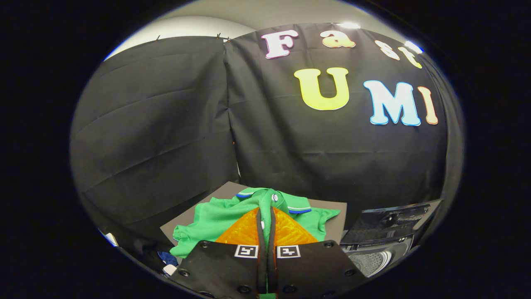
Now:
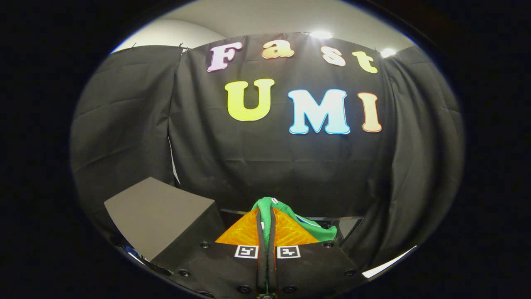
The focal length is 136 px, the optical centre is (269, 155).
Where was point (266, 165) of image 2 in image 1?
[349, 157]
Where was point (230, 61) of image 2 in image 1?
[290, 48]
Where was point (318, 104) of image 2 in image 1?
[393, 95]
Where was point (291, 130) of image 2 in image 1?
[372, 120]
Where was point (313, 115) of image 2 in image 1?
[390, 106]
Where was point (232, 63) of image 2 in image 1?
[294, 50]
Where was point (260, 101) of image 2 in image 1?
[337, 90]
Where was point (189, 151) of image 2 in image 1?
[258, 145]
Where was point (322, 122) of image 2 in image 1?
[399, 113]
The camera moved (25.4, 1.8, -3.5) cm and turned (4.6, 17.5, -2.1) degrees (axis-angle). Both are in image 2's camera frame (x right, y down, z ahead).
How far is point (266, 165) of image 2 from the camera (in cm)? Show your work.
Match in image 1: (349, 157)
Lens distortion: too large to triangulate
Estimated depth ≈ 84.7 cm
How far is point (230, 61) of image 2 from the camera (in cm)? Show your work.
Match in image 1: (290, 48)
Lens distortion: too large to triangulate
Estimated depth ≈ 73.0 cm
